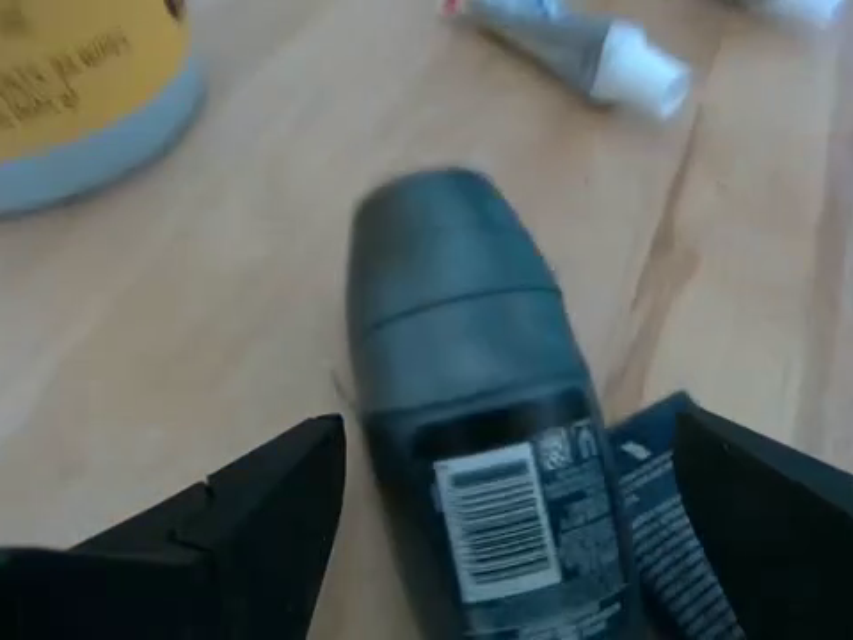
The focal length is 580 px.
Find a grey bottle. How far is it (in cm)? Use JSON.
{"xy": [468, 400], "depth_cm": 8.6}
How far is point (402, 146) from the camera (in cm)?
17.6
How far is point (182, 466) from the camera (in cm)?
11.2
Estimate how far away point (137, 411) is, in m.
0.117
